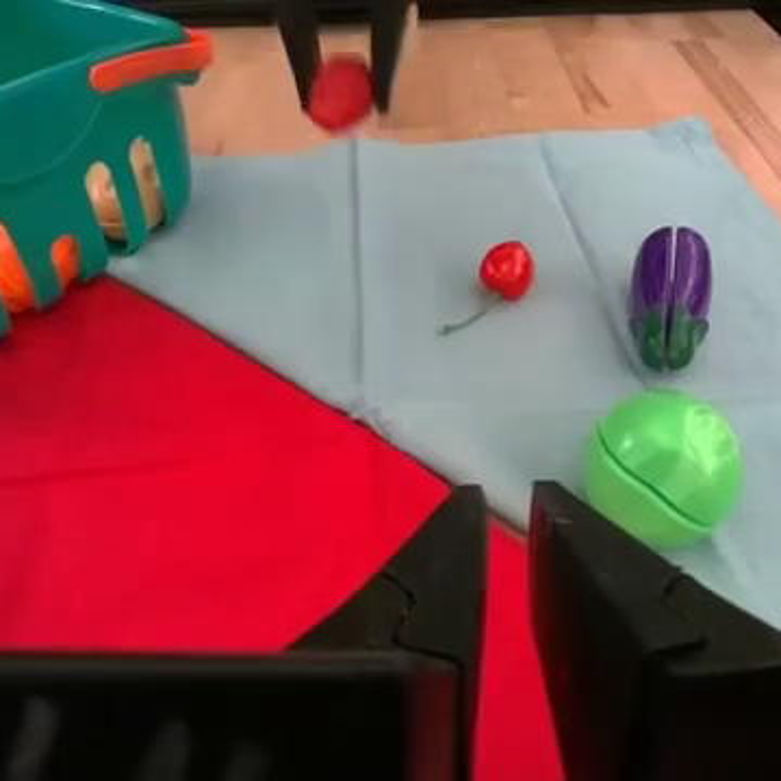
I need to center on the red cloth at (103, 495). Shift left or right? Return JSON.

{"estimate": "left"}

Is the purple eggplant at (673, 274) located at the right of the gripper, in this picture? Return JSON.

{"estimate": true}

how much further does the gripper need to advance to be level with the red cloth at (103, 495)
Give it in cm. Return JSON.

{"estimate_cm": 11.8}

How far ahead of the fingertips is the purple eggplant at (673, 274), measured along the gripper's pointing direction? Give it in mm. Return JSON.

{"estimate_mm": 192}

